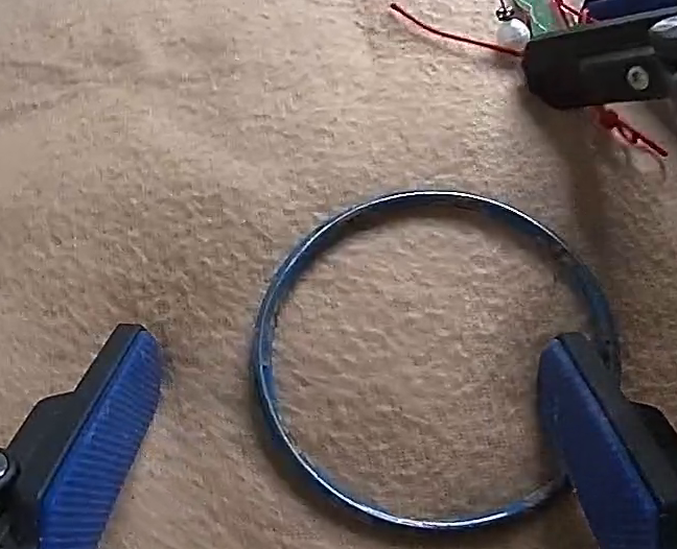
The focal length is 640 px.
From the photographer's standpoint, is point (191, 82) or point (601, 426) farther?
point (191, 82)

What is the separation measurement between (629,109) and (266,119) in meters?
0.09

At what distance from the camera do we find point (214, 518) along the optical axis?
108mm

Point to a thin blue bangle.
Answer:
[427, 360]

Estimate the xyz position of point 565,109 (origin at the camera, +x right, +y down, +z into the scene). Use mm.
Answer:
(55, -38, 144)

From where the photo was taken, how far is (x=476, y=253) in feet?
0.43

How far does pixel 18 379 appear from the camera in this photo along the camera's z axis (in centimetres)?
11.6

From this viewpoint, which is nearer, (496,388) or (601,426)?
(601,426)

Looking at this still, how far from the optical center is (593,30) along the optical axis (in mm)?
123

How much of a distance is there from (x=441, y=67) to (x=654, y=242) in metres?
0.07

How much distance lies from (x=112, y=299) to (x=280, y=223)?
38mm

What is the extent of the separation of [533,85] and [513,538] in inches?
4.03

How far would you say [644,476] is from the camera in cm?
7.7

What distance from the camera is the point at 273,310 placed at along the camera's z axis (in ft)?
0.41

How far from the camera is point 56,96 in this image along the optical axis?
0.14 metres

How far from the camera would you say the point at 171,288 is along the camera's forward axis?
0.12m

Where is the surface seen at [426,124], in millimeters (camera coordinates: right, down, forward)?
(20, -34, 143)

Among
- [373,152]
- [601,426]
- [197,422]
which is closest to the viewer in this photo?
[601,426]
